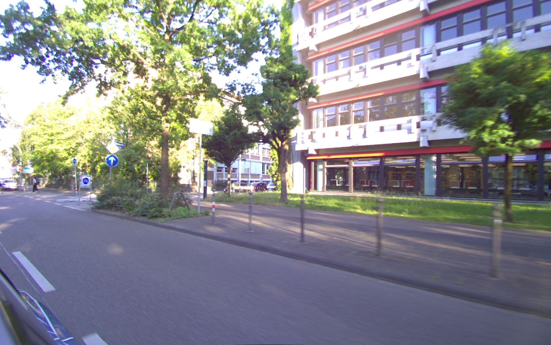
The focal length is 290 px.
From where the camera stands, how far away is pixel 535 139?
871 cm

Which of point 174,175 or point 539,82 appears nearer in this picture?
point 539,82

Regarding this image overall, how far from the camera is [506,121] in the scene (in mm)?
8710

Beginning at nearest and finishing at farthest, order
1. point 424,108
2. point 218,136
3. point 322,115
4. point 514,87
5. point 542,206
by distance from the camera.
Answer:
point 514,87
point 542,206
point 218,136
point 424,108
point 322,115

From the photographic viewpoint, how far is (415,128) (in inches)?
713

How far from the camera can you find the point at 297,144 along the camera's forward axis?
24304 millimetres

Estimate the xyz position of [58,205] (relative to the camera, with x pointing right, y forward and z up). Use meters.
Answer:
(-12.41, 16.74, -1.96)

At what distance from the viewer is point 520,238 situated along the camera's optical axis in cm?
678

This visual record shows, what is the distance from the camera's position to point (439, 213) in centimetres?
1092

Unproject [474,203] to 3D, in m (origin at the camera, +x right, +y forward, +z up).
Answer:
(10.11, 14.22, -1.55)

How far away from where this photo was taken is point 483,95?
9.31 m

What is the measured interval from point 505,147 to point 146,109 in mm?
14603

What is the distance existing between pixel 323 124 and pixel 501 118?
15.2 meters

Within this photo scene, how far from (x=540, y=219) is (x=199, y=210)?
12123 millimetres

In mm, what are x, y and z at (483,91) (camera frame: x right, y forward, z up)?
(6826, 9223, 2502)

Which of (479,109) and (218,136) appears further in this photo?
(218,136)

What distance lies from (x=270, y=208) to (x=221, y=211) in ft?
7.84

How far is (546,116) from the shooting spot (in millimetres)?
8252

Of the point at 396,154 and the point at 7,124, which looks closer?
the point at 396,154

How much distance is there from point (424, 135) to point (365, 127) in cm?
391

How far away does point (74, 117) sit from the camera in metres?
36.5

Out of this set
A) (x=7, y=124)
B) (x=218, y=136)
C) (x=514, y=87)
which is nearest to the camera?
(x=514, y=87)

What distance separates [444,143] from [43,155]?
41.0m
